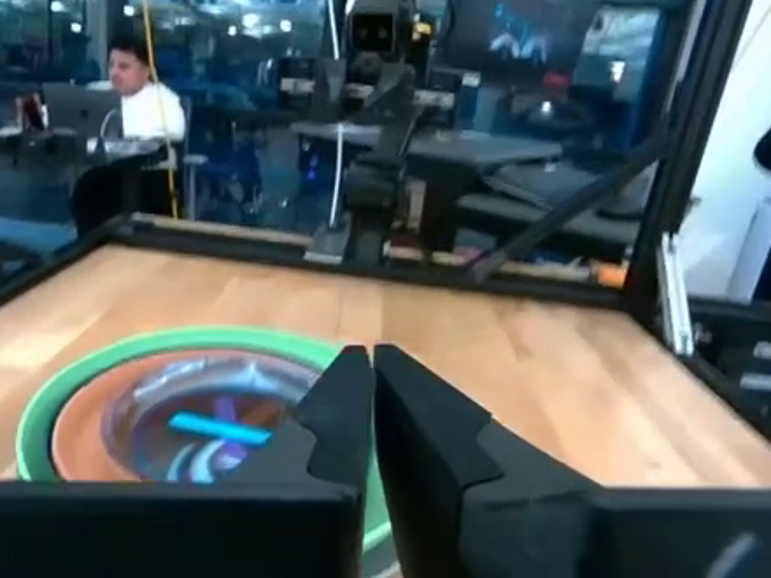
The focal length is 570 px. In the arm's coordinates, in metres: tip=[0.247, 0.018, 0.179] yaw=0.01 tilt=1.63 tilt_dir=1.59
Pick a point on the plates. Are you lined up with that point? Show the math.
Plates: pixel (186, 429)
Going straight down, the gripper lands: below the picture
Gap right in the picture ≈ -0.072 m
Gap up in the picture ≈ 0.210 m
Picture right, in the arm's axes = (cos(yaw), sin(yaw)) = (cos(0.01), sin(0.01)) = (1.000, 0.010)
Picture up, in the arm's axes = (-sin(yaw), cos(yaw)) = (-0.010, 1.000)
Move = gap right × picture right + gap up × picture up = -0.072 × (1.000, 0.010) + 0.210 × (-0.010, 1.000) = (-0.074, 0.209) m
Goal = tip + move = (0.247, 0.018) + (-0.074, 0.209) = (0.173, 0.227) m
Length of the move = √((-0.074)² + 0.209²) = 0.222 m
Lined up (within 0.02 m)? 0.222 ≥ 0.02, so no
